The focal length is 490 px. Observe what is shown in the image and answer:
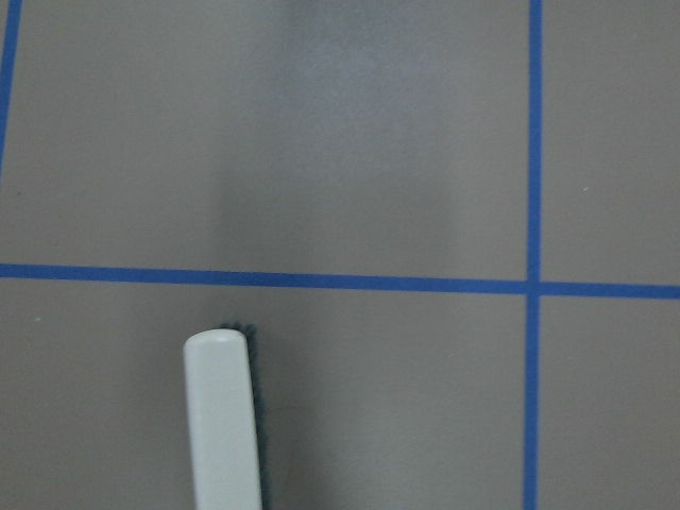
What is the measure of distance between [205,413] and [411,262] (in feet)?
0.562

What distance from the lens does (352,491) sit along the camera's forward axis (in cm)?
34.4

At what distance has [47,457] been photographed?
1.131ft

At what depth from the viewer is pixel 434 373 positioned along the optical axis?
13.81 inches

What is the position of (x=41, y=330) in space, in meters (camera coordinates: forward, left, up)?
(0.351, 0.214, -0.056)

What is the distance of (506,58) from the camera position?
1.208 ft

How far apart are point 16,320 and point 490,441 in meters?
0.349

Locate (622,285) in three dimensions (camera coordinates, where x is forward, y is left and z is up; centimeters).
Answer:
(35.6, -20.4, -2.3)

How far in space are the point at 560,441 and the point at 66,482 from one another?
349mm

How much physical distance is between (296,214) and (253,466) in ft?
0.559

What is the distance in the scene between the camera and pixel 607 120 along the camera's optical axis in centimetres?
36.5

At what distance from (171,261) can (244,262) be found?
0.053m

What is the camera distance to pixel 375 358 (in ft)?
1.152

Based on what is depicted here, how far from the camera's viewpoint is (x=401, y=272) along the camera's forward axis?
356 mm

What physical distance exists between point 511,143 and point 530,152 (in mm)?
15

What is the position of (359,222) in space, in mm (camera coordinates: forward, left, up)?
(358, -13, 22)

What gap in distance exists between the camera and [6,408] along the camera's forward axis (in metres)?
0.347

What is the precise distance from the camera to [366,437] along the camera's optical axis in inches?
13.67
